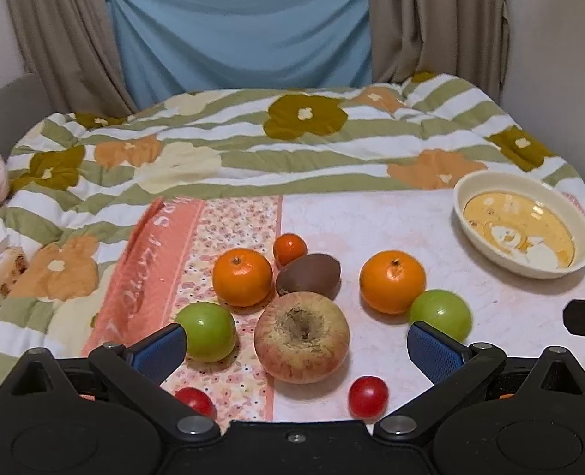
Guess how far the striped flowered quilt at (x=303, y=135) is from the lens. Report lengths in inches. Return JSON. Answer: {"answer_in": 37.8}
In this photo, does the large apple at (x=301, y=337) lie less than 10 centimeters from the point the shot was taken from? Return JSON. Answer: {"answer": false}
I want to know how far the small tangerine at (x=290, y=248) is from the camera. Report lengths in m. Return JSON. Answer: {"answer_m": 0.346}
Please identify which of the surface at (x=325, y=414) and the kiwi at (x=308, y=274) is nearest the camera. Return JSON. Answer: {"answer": "surface at (x=325, y=414)"}
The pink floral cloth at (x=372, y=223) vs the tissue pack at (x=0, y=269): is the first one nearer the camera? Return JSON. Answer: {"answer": true}
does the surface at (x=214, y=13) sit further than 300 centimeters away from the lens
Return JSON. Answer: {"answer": false}
